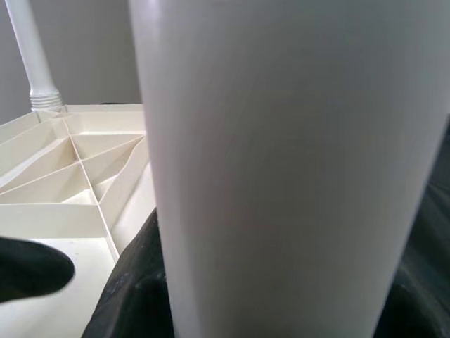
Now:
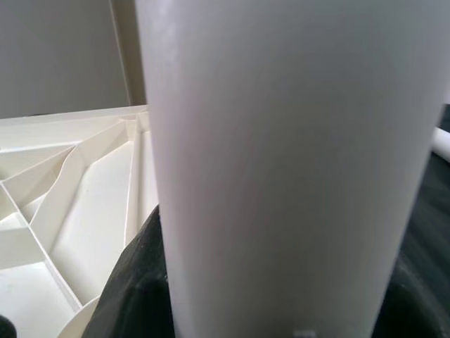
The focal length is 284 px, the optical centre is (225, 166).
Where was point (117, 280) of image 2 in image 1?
on the gripper
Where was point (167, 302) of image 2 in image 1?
on the gripper
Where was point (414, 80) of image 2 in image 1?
out of view
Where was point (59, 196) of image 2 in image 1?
[127, 180]
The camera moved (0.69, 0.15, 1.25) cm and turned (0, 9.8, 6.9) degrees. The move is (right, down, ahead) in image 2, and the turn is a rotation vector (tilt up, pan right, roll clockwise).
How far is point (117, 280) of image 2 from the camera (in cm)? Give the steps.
In image 1: it moves with the camera, so can't triangulate
Estimated depth ~ 6.1 cm
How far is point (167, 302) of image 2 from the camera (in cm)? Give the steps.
In image 1: it moves with the camera, so can't triangulate
Estimated depth ~ 6.2 cm
